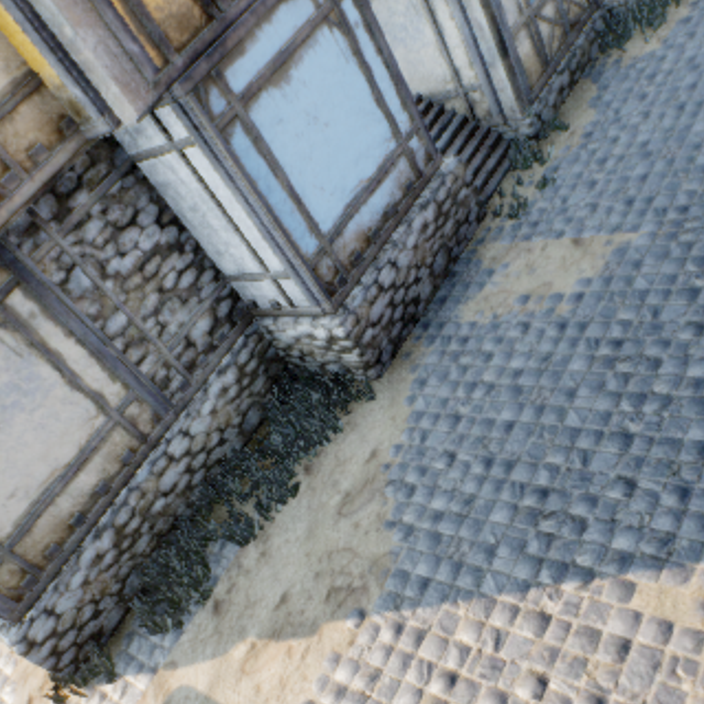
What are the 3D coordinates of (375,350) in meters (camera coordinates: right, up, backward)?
(0.31, -0.06, -9.21)

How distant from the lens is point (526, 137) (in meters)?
11.6

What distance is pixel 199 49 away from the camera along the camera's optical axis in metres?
7.72

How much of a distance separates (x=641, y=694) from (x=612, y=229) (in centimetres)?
595

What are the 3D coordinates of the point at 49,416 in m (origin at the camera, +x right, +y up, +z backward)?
(-3.40, -0.79, -8.08)

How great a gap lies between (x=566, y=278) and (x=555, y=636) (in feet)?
15.6

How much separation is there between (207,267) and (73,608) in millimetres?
4579

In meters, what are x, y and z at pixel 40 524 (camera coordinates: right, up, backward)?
(-3.55, -2.02, -7.96)

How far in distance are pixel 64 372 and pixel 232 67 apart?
374cm

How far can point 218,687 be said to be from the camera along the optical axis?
6860mm

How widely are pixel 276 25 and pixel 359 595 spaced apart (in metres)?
6.15

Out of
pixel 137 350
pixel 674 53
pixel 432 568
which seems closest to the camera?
pixel 432 568

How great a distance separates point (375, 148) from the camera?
9541mm

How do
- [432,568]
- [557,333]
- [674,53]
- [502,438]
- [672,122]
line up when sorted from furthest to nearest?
[674,53] > [672,122] > [557,333] > [502,438] > [432,568]

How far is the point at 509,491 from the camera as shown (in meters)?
6.84

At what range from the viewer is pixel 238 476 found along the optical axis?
9171mm

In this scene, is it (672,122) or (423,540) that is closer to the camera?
(423,540)

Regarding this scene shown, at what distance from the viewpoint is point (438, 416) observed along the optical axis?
8.19m

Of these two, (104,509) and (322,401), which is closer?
(104,509)

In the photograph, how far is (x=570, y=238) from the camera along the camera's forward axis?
30.8 ft

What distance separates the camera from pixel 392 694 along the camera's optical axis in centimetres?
581

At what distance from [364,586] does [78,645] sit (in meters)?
3.73

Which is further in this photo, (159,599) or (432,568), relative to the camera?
(159,599)
